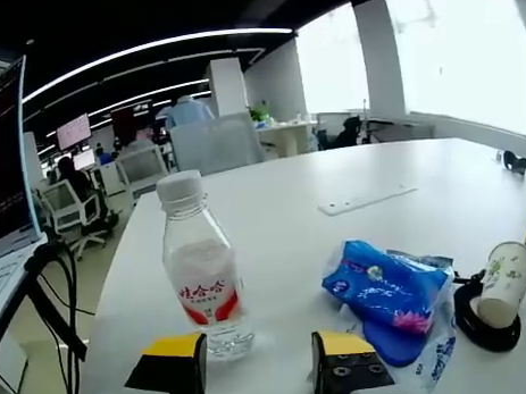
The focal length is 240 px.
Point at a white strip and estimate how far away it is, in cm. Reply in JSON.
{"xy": [249, 30], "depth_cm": 303.7}
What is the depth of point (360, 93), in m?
2.754
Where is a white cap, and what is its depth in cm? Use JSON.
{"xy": [178, 189], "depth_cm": 14.5}
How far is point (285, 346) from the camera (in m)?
0.219
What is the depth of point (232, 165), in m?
1.191
